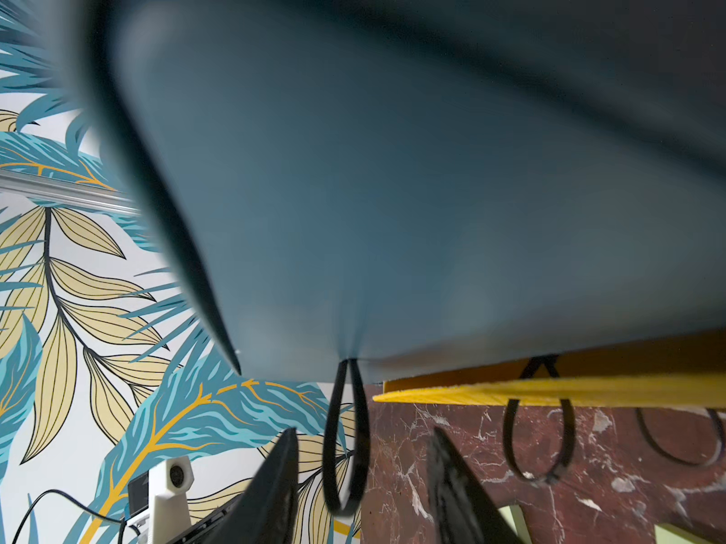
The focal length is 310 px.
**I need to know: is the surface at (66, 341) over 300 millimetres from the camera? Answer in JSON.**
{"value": true}

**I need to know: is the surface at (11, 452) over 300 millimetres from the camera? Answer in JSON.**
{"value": true}

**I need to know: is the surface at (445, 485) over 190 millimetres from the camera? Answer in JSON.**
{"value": false}

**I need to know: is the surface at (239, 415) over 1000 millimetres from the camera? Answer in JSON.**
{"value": false}

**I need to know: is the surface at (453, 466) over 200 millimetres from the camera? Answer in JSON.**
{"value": false}

